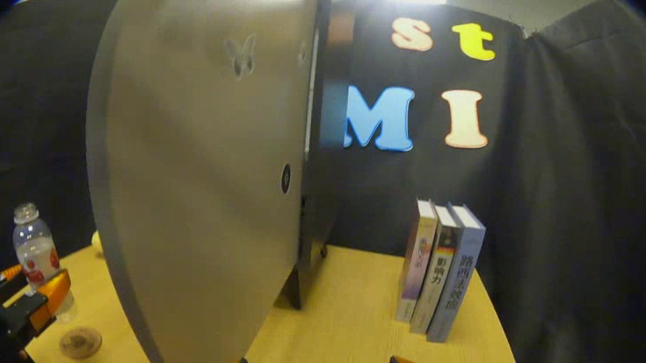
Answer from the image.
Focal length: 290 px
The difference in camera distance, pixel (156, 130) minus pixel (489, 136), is -73.7 centimeters.
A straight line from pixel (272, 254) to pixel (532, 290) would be 77.0 centimeters long.
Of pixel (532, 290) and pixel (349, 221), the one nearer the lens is pixel (532, 290).
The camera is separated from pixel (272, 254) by 30.5 centimeters.
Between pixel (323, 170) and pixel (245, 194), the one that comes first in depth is pixel (245, 194).
